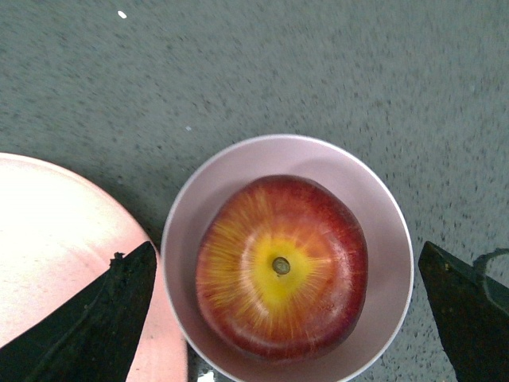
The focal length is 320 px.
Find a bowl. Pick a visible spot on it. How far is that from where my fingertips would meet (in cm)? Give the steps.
Where the fingertips would meet: pixel (285, 253), depth ≈ 10.2 cm
Bowl: pixel (374, 215), depth ≈ 16.1 cm
Forward = object depth - fingertip depth = 16.1 - 10.2 = 5.9 cm
Right of the fingertips ≈ 5.1 cm
Down from the fingertips ≈ -0.8 cm
Straight-line distance = sqrt(forward^2 + right^2 + down^2) = sqrt(5.9^2 + 5.1^2 + (-0.8)^2) = 7.8 cm
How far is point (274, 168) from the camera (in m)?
0.168
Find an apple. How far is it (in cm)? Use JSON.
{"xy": [281, 267], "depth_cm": 12.1}
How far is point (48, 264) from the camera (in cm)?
17.4
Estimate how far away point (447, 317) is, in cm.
8.7
